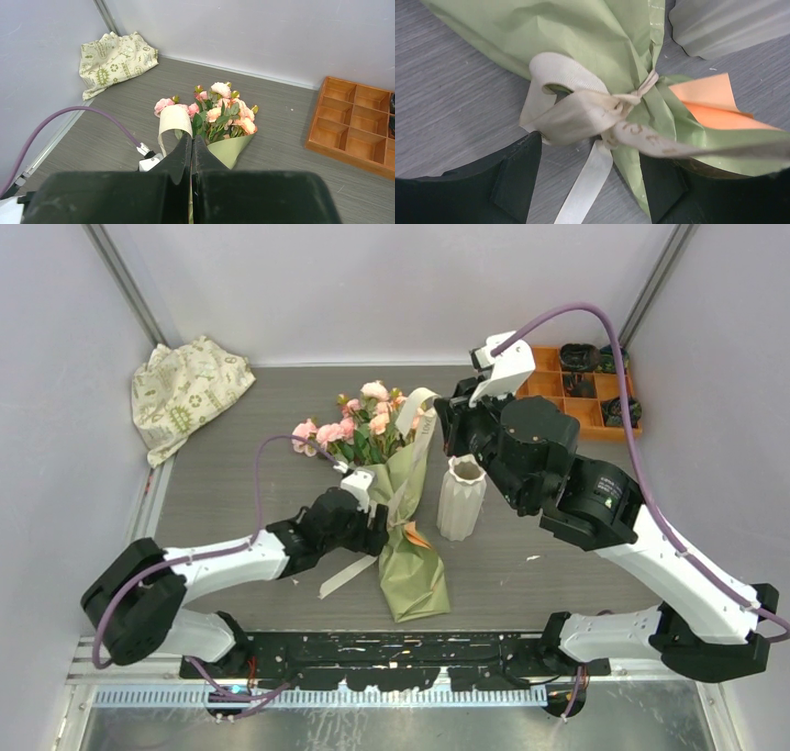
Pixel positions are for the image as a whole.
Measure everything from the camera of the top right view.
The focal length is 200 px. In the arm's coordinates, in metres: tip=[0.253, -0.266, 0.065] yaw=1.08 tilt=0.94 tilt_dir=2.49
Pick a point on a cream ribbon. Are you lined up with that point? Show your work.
Cream ribbon: pixel (581, 114)
Spot straight below the gripper: (578, 133)
Error right in the image ≈ -0.010 m
Error up in the image ≈ 0.016 m
Image right, in the arm's axes = (cos(yaw), sin(yaw)) = (cos(1.08), sin(1.08)) = (0.471, 0.882)
Image up, in the arm's axes = (-sin(yaw), cos(yaw)) = (-0.882, 0.471)
Move = error right * image right + error up * image up = -0.010 * (0.471, 0.882) + 0.016 * (-0.882, 0.471) = (-0.019, -0.001) m
New position = tip + move = (0.253, -0.266) + (-0.019, -0.001) = (0.234, -0.267) m
Length of the move = sqrt((-0.019)^2 + (-0.001)^2) = 0.019 m
Lined up (within 0.02 m)? 0.019 < 0.02, so yes
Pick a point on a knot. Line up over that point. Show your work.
Knot: pixel (630, 97)
Spot straight below the gripper: (578, 133)
Error right in the image ≈ 0.025 m
Error up in the image ≈ 0.028 m
Image right, in the arm's axes = (cos(yaw), sin(yaw)) = (cos(1.08), sin(1.08)) = (0.471, 0.882)
Image up, in the arm's axes = (-sin(yaw), cos(yaw)) = (-0.882, 0.471)
Move = error right * image right + error up * image up = 0.025 * (0.471, 0.882) + 0.028 * (-0.882, 0.471) = (-0.013, 0.035) m
New position = tip + move = (0.253, -0.266) + (-0.013, 0.035) = (0.240, -0.231) m
Length of the move = sqrt((-0.013)^2 + 0.035^2) = 0.037 m
Lined up before moving (within 0.02 m)? 0.037 >= 0.02, so no
